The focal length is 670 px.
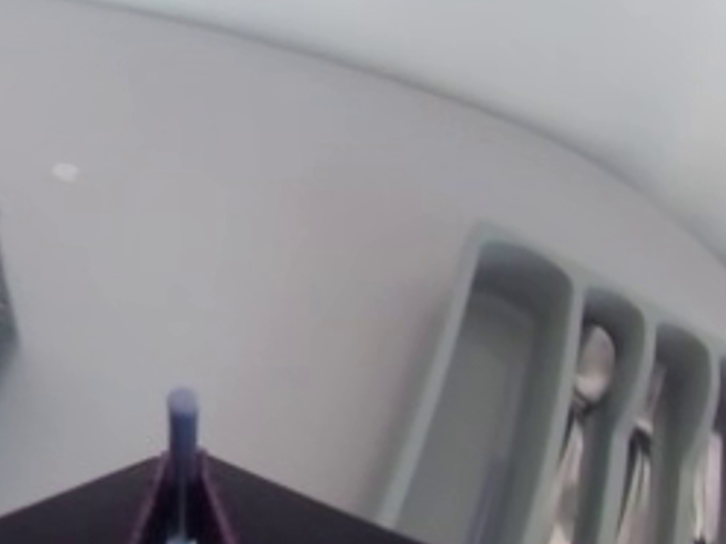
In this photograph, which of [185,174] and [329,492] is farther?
[185,174]

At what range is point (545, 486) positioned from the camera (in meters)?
0.36

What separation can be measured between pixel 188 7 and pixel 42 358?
1.473 feet

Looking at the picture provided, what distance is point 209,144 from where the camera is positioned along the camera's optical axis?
542 millimetres

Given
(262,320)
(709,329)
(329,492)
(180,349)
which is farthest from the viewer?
(709,329)

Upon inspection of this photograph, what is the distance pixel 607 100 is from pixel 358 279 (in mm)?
368

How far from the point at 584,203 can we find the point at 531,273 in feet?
0.62

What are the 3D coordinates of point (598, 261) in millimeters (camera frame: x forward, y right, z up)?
(579, 216, 10)

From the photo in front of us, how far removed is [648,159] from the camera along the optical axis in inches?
27.48

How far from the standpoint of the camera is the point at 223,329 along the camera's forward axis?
16.95 inches

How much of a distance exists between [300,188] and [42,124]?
0.23 metres

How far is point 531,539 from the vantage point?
1.121 ft

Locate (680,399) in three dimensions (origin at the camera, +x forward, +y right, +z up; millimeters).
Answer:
(466, 250, -92)

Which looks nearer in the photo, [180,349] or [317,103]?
[180,349]

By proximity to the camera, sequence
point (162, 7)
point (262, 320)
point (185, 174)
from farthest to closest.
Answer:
point (162, 7) > point (185, 174) > point (262, 320)

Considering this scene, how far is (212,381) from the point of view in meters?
0.40

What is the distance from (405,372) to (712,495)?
267 mm

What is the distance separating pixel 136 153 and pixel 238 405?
0.788 ft

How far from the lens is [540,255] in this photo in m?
0.47

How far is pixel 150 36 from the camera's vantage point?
0.63m

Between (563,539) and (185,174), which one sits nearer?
(563,539)

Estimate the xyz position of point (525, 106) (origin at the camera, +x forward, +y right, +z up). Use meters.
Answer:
(0.686, 0.179, 0.173)

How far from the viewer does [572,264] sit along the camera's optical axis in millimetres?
473
